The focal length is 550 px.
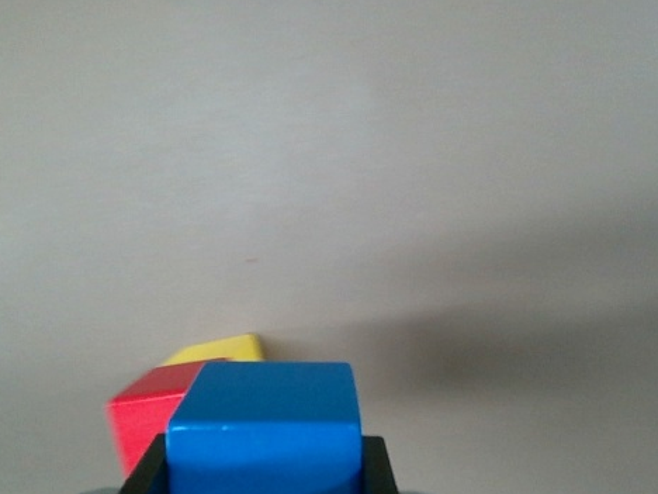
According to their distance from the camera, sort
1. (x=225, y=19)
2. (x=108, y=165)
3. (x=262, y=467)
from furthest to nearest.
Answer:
(x=108, y=165), (x=225, y=19), (x=262, y=467)

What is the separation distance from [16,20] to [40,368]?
22.8 centimetres

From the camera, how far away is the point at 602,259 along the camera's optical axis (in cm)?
30.8

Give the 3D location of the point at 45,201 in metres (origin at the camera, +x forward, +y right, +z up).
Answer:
(0.349, -0.186, 0.029)

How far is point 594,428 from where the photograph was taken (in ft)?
1.050

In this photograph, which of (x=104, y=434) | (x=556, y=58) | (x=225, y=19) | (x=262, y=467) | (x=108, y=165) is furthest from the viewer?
(x=104, y=434)

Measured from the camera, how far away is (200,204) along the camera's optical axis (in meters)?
0.335

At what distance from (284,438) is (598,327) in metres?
0.244

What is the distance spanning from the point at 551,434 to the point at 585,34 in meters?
0.226

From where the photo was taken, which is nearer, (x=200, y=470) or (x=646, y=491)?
(x=200, y=470)

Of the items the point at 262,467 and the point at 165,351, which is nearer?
the point at 262,467

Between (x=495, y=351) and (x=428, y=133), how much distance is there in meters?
0.133

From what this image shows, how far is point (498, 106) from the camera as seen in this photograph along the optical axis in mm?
306

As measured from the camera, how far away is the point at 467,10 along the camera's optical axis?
302mm

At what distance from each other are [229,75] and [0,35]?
0.153m

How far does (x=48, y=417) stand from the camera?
1.212 ft

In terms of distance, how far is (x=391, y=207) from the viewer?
1.050 feet

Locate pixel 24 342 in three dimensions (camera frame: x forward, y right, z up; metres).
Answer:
(0.365, -0.211, -0.066)

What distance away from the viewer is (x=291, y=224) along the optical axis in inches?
12.96

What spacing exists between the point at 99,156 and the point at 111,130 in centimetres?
1.9

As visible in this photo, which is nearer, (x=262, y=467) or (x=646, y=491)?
(x=262, y=467)

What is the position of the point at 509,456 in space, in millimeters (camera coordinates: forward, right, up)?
(329, 110, -128)

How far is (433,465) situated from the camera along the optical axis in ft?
1.102
